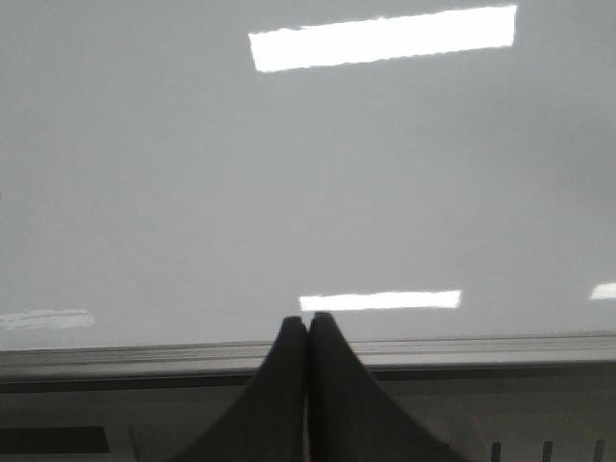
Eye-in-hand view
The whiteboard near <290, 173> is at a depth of 338 mm.
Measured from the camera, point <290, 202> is 335 mm away.
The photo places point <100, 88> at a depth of 362 mm.
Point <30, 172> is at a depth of 361 mm.
